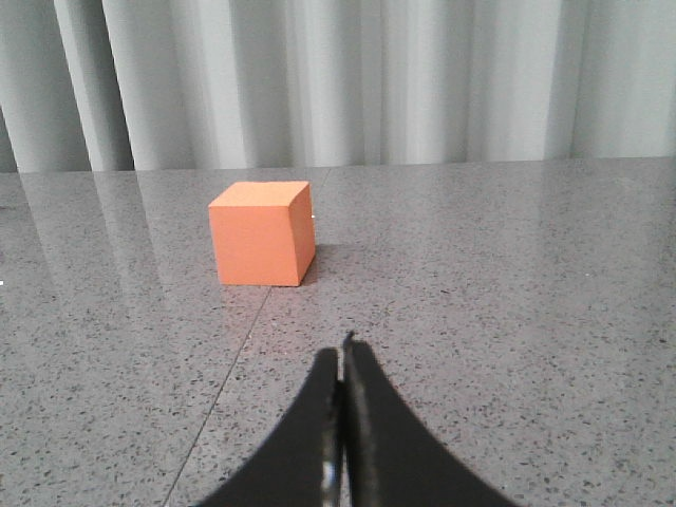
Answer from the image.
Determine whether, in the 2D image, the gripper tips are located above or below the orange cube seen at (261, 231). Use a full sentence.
The gripper tips appear below the orange cube seen at (261, 231) in the 2D image.
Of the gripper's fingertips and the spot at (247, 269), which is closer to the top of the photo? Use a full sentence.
The spot at (247, 269) is closer to the top edge than the gripper's fingertips.
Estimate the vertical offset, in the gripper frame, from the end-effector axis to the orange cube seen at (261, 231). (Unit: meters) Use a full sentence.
The TCP, moving up or down in the gripper's own frame to center on the orange cube seen at (261, 231), needs to go 0.051 meters down.
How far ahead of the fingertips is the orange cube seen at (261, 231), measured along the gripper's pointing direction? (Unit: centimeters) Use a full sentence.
The orange cube seen at (261, 231) lies ahead of the gripper tips, along the gripper axis, by 24.6 centimeters.
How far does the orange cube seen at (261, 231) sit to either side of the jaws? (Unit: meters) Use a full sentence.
Laterally, the orange cube seen at (261, 231) lies away from the gripper tips by 0.056 meters left.
